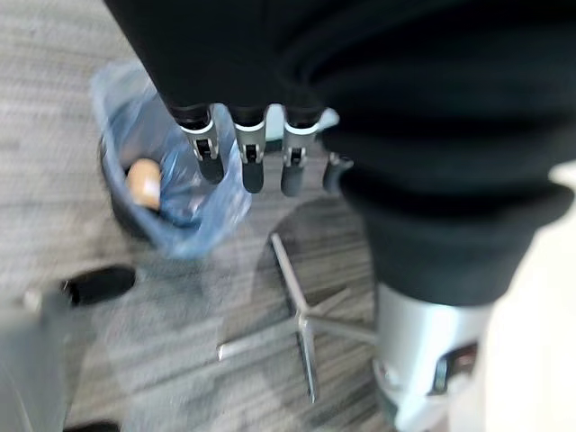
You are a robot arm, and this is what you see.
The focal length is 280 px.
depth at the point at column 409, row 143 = 52 millimetres
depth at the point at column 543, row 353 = 187 millimetres
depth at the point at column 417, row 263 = 65 millimetres
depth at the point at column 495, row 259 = 60 millimetres
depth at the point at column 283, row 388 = 719 millimetres
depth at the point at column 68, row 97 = 530 millimetres
